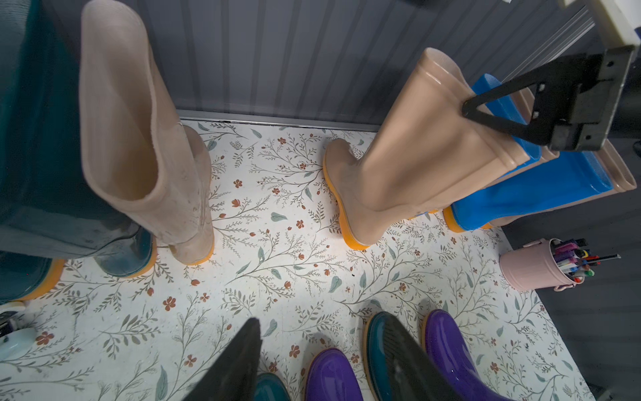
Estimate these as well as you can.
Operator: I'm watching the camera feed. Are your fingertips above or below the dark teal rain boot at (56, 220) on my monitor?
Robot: below
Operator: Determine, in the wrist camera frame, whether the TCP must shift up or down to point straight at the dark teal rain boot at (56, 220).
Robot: up
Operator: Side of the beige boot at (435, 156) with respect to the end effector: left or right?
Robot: right
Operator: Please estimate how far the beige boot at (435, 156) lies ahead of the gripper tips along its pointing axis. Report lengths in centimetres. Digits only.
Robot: 22.2
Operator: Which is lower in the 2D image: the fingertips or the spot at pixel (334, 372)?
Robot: the spot at pixel (334, 372)
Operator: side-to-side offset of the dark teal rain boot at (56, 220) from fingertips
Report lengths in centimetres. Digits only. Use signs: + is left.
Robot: 16.6
